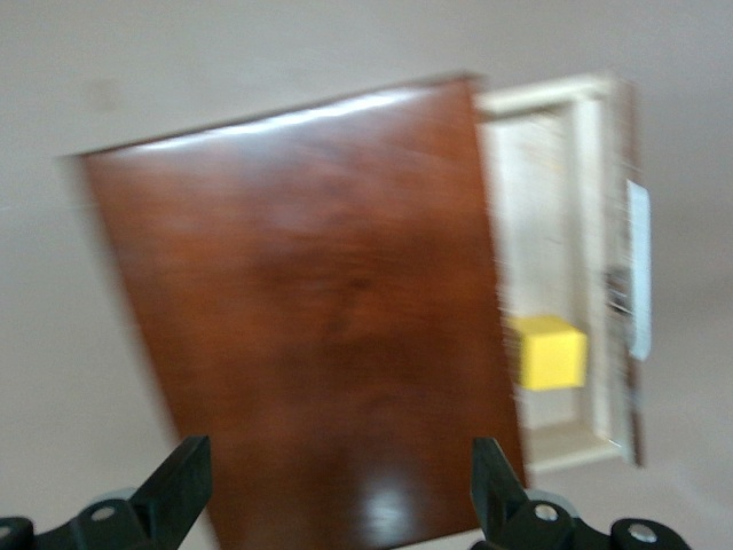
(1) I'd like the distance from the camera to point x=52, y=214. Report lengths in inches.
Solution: 18.7 in or so.
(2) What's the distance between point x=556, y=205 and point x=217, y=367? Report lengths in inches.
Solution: It's about 12.0 in.
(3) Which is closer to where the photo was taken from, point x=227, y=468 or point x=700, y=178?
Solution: Point x=227, y=468 is in front.
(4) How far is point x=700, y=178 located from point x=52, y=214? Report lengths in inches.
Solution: Straight line: 28.7 in.
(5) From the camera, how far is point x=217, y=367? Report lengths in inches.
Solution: Close to 12.1 in.
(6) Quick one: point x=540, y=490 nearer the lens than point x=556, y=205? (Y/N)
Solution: N
